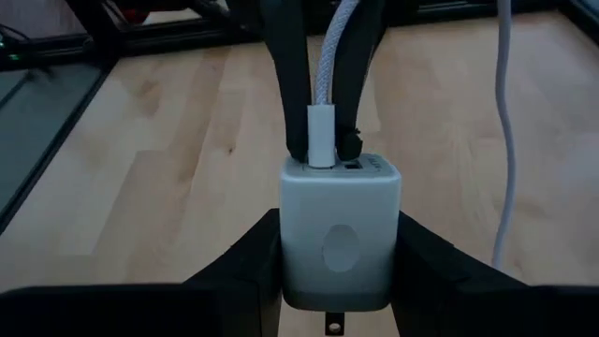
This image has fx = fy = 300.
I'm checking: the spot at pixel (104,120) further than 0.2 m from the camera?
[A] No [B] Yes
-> [B]
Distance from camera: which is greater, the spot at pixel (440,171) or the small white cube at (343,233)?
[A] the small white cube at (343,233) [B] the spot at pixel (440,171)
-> [B]
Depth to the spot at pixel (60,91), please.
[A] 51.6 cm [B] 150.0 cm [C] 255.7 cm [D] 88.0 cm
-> [A]
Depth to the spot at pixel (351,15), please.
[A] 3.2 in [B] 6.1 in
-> [A]
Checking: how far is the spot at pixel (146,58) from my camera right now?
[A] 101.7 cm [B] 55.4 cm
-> [B]
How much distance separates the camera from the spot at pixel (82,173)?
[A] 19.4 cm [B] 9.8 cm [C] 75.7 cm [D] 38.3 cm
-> [D]
